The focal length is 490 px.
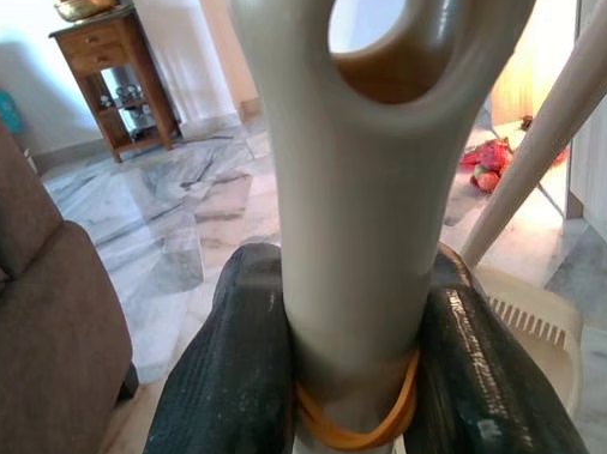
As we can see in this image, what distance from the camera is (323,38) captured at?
6.6cm

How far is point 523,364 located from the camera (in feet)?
0.205

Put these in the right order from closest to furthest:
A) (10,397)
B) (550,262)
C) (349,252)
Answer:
(349,252)
(10,397)
(550,262)

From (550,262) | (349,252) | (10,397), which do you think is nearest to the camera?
(349,252)

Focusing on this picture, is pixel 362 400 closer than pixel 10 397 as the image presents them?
Yes

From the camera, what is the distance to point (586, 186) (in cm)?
119.8

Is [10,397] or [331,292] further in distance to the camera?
[10,397]

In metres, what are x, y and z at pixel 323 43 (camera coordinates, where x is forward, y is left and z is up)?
(0.066, -0.003, 0.025)

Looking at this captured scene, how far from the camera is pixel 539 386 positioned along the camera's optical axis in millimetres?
61

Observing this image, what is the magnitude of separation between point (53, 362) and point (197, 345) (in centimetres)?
91.0

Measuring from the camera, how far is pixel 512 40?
69mm

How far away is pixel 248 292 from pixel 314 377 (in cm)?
1.6

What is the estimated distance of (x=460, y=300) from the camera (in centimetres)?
7.0

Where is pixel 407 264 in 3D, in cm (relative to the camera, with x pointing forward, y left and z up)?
(6.1, -1.3, -0.5)

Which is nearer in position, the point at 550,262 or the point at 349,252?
the point at 349,252

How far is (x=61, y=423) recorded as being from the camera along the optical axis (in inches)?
33.14

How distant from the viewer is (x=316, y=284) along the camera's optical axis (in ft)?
0.205

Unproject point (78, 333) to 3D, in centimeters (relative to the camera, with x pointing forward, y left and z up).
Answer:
(92.2, 42.5, -20.2)

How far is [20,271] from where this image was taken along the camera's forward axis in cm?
85.3

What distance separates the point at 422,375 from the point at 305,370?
1.7 cm

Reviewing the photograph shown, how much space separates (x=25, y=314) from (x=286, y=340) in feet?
2.934

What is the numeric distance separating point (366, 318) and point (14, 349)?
2.918ft

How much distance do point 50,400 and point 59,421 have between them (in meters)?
0.042
